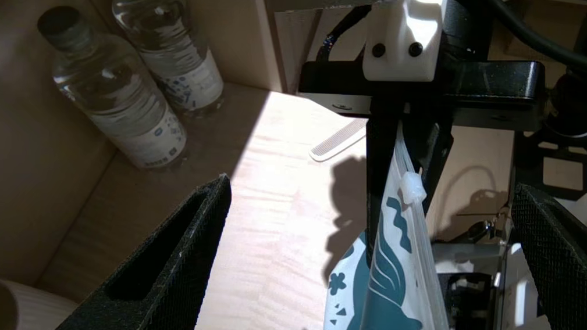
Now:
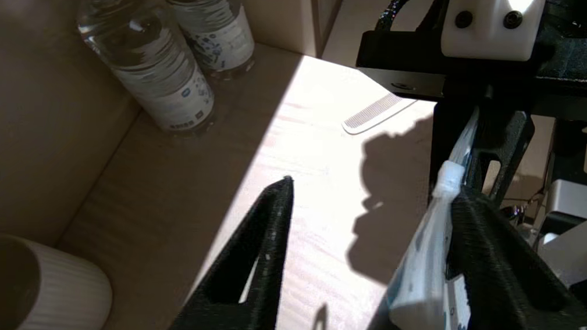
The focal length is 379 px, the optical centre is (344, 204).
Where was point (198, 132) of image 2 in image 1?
[172, 167]
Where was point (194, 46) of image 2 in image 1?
[165, 89]
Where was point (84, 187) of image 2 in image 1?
[62, 227]
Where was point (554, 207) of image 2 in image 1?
hidden
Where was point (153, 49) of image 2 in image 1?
[125, 93]
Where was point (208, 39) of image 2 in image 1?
[178, 82]
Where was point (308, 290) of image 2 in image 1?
[283, 312]
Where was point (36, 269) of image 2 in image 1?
[14, 308]
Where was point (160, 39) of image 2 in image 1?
[131, 84]
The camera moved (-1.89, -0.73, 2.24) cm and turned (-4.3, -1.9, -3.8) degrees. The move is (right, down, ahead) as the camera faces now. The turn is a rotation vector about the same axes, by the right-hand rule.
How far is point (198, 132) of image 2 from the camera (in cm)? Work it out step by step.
In image 1: (172, 167)
Lens distortion: small
Without the rotation = (172, 167) rotated by (4.3, 1.9, 3.8) degrees = (189, 128)
Disparity in x = 189 − 198 = -9 px, too small to triangulate
Depth ≈ 41.5 cm
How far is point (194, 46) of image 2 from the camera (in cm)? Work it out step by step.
In image 1: (165, 89)
Lens distortion: small
Without the rotation = (165, 89) rotated by (4.3, 1.9, 3.8) degrees = (185, 48)
Disparity in x = 185 − 194 = -9 px, too small to triangulate
Depth ≈ 39.8 cm
